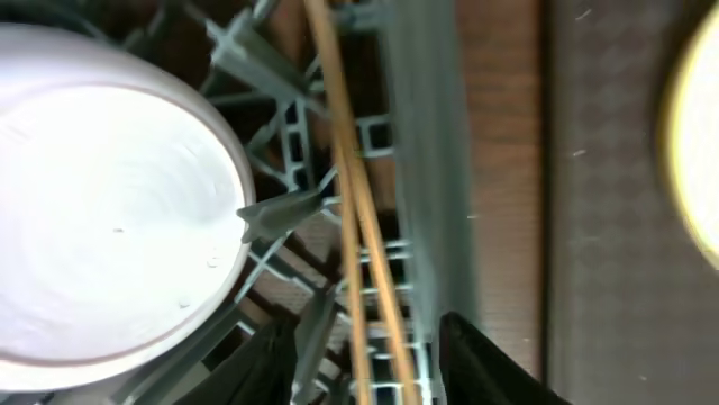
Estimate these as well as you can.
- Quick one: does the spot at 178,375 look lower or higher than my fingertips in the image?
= lower
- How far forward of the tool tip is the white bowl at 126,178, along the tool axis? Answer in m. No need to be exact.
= 0.03
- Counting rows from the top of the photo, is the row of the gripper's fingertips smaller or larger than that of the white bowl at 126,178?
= larger
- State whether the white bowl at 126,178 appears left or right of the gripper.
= left
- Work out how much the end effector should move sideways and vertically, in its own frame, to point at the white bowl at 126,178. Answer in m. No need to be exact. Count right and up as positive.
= [-0.07, 0.03]
